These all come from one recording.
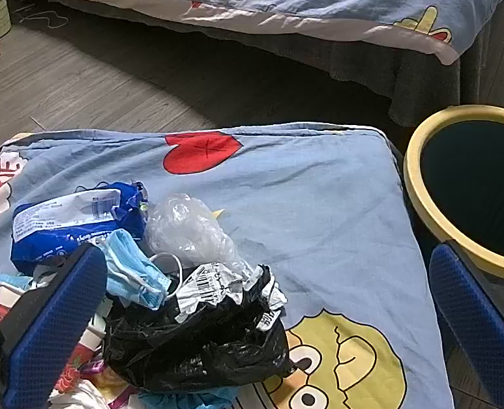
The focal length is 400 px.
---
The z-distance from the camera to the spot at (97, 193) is 37 cm.
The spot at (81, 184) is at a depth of 44 cm.
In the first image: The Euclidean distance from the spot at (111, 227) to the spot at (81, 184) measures 12 cm.
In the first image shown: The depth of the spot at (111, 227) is 36 cm.
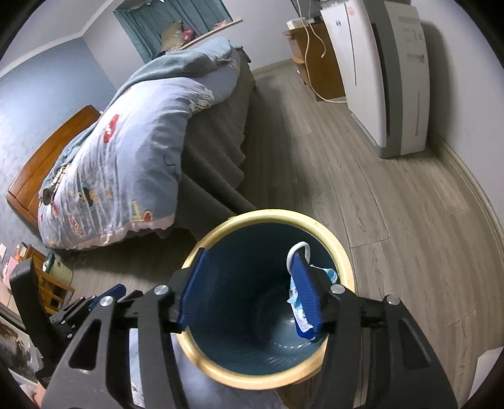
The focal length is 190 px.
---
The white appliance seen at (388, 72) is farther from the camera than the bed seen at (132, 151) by 8 cm.
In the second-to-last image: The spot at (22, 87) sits 104 cm from the camera.
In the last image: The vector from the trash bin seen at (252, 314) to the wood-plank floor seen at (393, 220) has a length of 46 cm.
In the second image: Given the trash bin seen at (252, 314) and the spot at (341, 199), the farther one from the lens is the spot at (341, 199).
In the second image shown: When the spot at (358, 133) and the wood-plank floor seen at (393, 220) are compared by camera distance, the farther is the spot at (358, 133).
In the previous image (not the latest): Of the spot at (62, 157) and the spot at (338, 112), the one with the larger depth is the spot at (338, 112).
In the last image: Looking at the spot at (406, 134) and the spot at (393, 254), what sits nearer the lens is the spot at (393, 254).
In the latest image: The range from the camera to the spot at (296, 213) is 28 cm.
